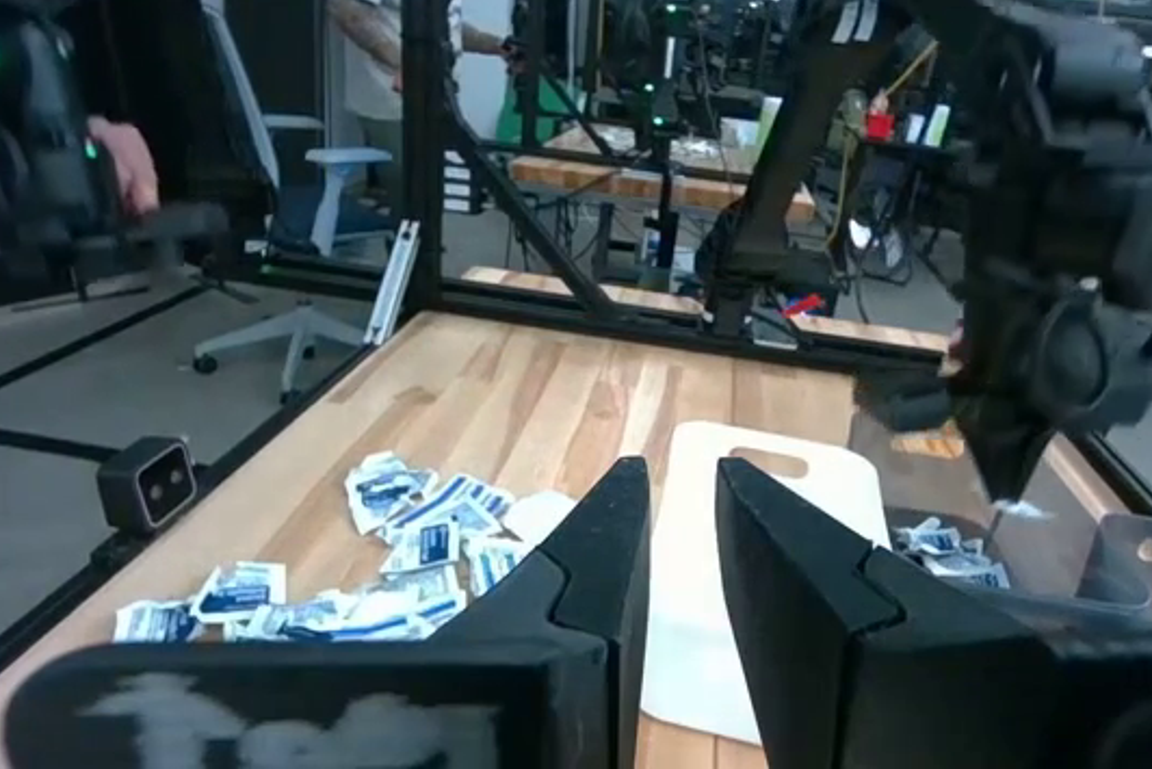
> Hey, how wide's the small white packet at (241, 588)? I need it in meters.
0.047 meters
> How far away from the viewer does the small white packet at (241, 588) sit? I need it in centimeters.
41.9 centimeters
